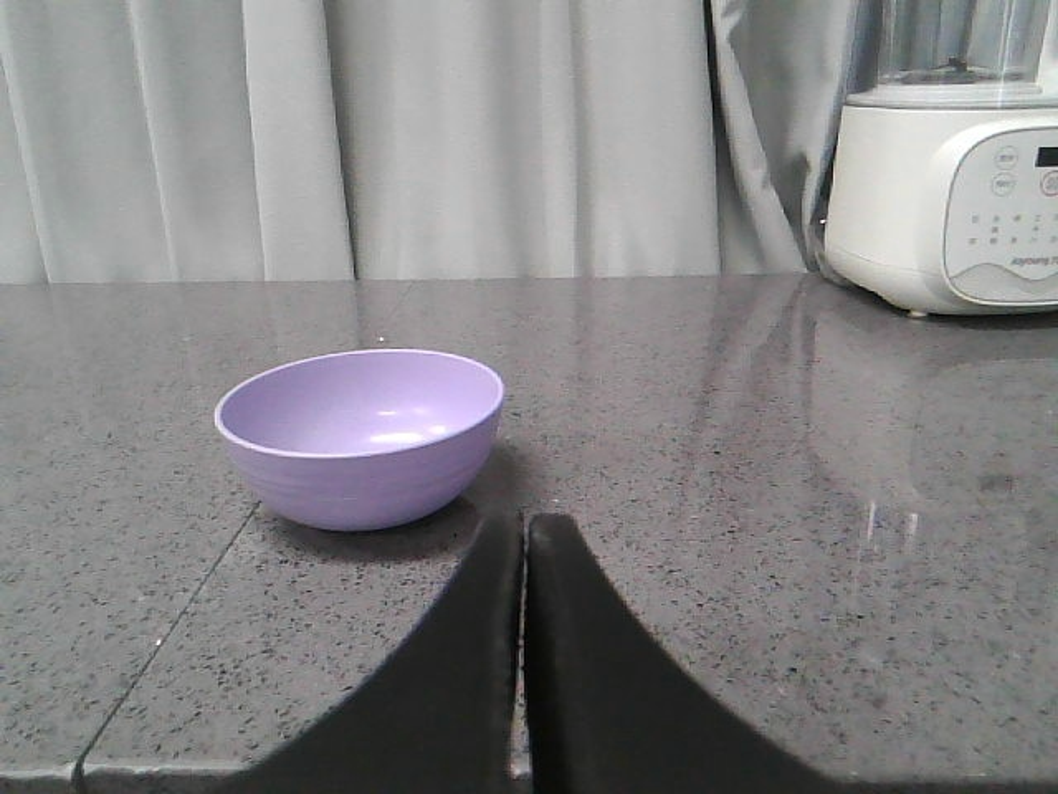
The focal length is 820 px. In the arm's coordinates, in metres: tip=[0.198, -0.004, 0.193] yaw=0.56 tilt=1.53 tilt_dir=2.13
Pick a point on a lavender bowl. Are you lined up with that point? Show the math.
Lavender bowl: at (361, 439)
Spot straight below the gripper: below the image
Gap right in the image ~ -0.090 m
Gap up in the image ~ 0.293 m
Image right, in the arm's axes = (cos(yaw), sin(yaw)) = (cos(0.56), sin(0.56)) = (0.847, 0.531)
Image up, in the arm's axes = (-sin(yaw), cos(yaw)) = (-0.531, 0.847)
Move = gap right * image right + gap up * image up = -0.090 * (0.847, 0.531) + 0.293 * (-0.531, 0.847) = (-0.232, 0.200) m
Goal = tip + move = (0.198, -0.004) + (-0.232, 0.200) = (-0.034, 0.196) m
Length of the move = sqrt((-0.232)**2 + 0.200**2) = 0.306 m
Lined up (within 0.02 m)? 0.306 >= 0.02, so no
